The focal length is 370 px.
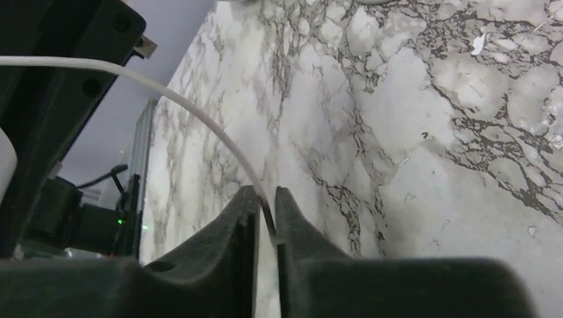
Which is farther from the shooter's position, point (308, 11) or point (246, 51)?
point (246, 51)

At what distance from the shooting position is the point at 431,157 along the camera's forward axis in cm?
15.5

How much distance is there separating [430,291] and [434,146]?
134 mm

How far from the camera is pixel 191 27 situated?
2.107 ft

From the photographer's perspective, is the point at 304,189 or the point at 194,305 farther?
the point at 304,189

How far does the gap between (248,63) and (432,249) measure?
0.876 ft

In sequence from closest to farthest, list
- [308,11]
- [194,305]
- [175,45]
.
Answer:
[194,305], [308,11], [175,45]

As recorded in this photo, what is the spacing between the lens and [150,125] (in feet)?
2.15

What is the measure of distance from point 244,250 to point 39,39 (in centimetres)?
11.5

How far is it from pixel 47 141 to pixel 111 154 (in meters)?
0.72

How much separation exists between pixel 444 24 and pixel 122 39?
147 mm

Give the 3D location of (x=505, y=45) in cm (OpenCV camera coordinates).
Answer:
(8.7, -4.4, 14.3)

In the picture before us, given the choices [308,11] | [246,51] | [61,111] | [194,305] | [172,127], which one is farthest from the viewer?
[172,127]

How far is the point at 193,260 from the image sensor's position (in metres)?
0.08

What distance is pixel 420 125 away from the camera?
0.16 m

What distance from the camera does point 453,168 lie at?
145 millimetres

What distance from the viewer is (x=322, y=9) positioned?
0.898 ft

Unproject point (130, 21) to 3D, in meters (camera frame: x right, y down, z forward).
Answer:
(-0.068, -0.061, 0.163)

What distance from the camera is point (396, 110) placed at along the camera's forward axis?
0.18 m

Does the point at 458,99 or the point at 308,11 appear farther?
the point at 308,11

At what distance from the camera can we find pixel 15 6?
13.3 centimetres

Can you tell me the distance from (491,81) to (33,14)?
177mm

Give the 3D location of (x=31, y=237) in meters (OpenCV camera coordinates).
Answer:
(-0.303, 0.096, 0.449)
